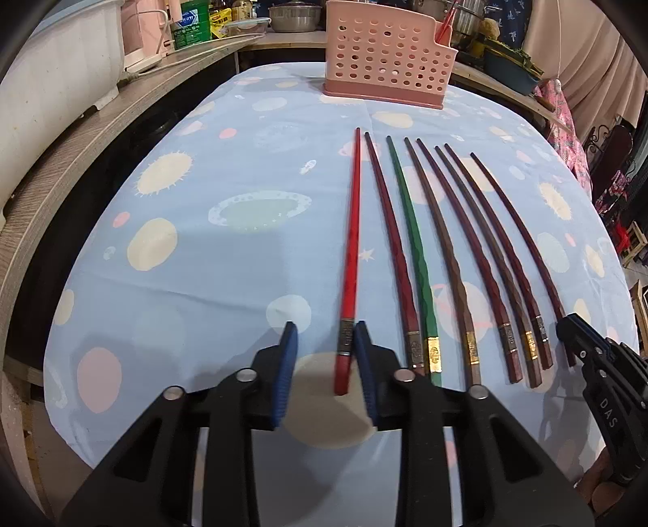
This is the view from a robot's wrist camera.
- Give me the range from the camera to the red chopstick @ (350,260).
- Looks like 151 millimetres.
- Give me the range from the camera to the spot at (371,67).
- Looks like 252 millimetres.
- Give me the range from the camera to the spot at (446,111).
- Looks like 297 millimetres.
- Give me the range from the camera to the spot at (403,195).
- Looks like 182 millimetres.
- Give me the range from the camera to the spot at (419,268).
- Looks like 149 millimetres.
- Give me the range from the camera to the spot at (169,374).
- Looks like 110 millimetres.
